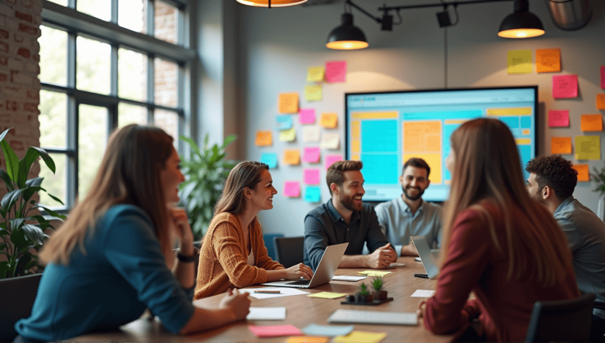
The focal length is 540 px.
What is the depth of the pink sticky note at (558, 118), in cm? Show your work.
Edge pixels: (548, 118), (569, 118)
True size ≈ 18.5 cm
Apparent size = 569 − 548 = 21 px
Distance = focal length × true size ÷ apparent size = 540 × 18.5 ÷ 21 = 475.7 cm
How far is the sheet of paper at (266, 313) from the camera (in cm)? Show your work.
Edge pixels: (247, 314), (285, 314)
True size ≈ 12.9 cm
Apparent size = 285 − 247 = 38 px
Distance = focal length × true size ÷ apparent size = 540 × 12.9 ÷ 38 = 183.3 cm
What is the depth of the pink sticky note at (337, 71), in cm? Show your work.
Edge pixels: (335, 60), (335, 83)
True size ≈ 22.4 cm
Apparent size = 83 − 60 = 23 px
Distance = focal length × true size ÷ apparent size = 540 × 22.4 ÷ 23 = 525.9 cm
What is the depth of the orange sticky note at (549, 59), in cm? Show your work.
Edge pixels: (535, 60), (560, 60)
True size ≈ 22.0 cm
Apparent size = 560 − 535 = 25 px
Distance = focal length × true size ÷ apparent size = 540 × 22.0 ÷ 25 = 475.2 cm
